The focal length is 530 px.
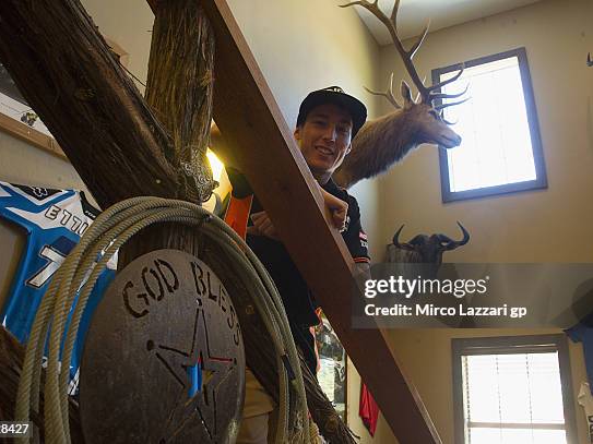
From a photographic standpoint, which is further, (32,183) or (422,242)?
(422,242)

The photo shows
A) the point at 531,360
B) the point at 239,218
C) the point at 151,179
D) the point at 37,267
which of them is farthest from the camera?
the point at 531,360

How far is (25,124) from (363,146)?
2.43 metres

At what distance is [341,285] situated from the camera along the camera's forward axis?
1.08 m

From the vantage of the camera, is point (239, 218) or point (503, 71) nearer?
point (239, 218)

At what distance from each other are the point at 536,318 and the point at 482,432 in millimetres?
1051

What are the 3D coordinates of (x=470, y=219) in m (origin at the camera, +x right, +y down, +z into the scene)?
(1.64, -0.02, 5.00)

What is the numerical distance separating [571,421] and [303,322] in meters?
3.66

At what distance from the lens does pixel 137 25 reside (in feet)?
7.43

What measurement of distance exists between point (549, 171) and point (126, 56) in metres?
4.03

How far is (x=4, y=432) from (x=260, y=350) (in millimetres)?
551

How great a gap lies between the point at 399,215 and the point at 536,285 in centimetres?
152

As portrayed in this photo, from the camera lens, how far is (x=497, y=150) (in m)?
5.29

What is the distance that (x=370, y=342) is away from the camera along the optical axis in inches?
43.9

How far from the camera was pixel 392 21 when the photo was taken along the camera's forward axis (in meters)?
4.39

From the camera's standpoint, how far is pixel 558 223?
15.2 ft

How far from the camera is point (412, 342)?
478 cm

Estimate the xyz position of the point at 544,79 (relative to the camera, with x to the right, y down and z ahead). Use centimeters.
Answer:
(241, -139, 514)

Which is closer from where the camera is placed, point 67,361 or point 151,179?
point 67,361

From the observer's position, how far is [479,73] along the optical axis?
18.4 feet

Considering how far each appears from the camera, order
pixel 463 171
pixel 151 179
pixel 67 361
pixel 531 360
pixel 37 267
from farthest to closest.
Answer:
pixel 463 171, pixel 531 360, pixel 37 267, pixel 151 179, pixel 67 361

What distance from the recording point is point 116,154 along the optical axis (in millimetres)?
691

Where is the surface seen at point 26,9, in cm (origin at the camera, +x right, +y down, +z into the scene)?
(-31, -25, 61)
